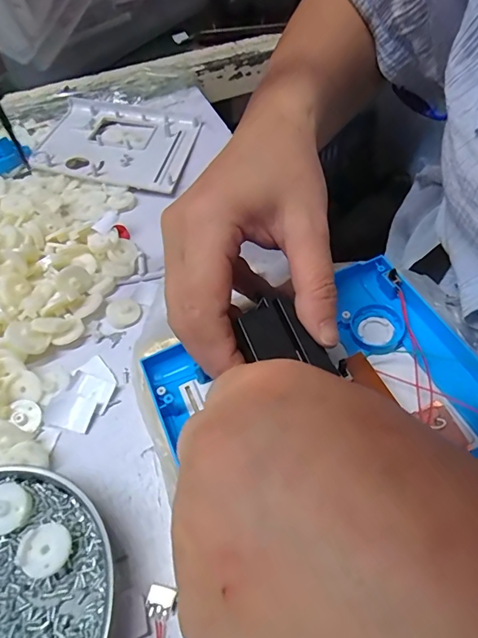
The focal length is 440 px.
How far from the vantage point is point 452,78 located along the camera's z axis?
0.780 feet

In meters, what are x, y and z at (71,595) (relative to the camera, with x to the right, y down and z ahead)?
(-0.079, 0.130, 0.220)

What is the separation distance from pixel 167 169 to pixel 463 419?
0.316m

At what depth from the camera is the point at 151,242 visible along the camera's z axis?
371 millimetres

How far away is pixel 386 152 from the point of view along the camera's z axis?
35.26 inches

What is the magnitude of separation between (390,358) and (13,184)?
0.352 m

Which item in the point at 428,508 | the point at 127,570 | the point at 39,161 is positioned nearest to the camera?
the point at 428,508

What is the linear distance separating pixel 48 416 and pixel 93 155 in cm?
26.0

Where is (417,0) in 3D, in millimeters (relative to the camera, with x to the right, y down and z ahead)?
(114, -203, 269)

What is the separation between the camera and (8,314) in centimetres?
31.3

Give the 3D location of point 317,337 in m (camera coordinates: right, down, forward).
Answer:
(0.037, 0.008, 0.205)

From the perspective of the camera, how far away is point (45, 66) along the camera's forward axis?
0.508 m

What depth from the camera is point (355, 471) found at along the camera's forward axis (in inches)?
3.96

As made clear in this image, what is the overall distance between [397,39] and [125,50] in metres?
0.385

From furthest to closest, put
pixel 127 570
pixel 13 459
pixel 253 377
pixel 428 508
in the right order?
pixel 13 459
pixel 127 570
pixel 253 377
pixel 428 508

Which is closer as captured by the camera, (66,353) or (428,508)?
(428,508)

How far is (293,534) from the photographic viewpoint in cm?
9.9

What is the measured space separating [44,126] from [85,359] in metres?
0.292

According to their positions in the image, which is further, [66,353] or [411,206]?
[411,206]

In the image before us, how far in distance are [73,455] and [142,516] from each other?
0.057 m

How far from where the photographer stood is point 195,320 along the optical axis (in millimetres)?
193

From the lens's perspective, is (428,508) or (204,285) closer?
(428,508)

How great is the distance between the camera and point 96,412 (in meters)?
0.280
